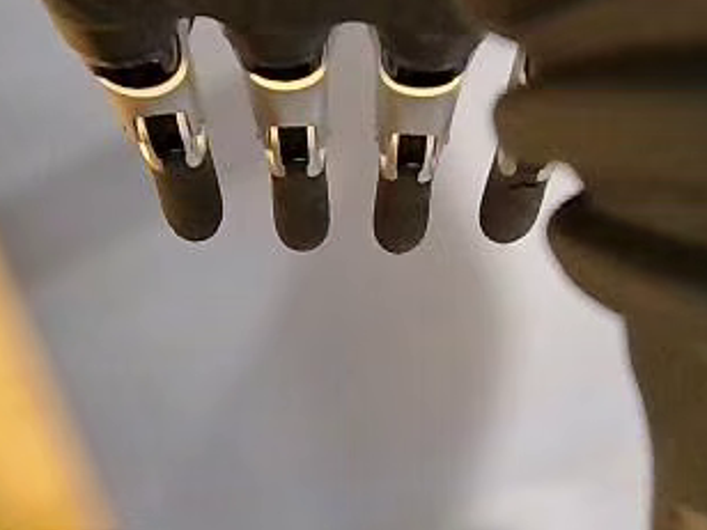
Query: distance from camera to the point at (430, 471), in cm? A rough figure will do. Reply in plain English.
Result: The point at (430, 471) appears at a camera distance of 62 cm.
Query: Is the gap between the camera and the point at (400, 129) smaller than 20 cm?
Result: Yep
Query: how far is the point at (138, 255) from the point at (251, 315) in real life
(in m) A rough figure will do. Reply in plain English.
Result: The point at (251, 315) and the point at (138, 255) sit about 0.12 m from each other.
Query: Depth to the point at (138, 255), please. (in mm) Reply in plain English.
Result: In camera coordinates, the point at (138, 255) has a depth of 635 mm.
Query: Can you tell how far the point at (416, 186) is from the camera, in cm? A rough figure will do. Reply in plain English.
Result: Seen from the camera, the point at (416, 186) lies at a depth of 16 cm.
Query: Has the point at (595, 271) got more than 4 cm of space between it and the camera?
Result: Yep
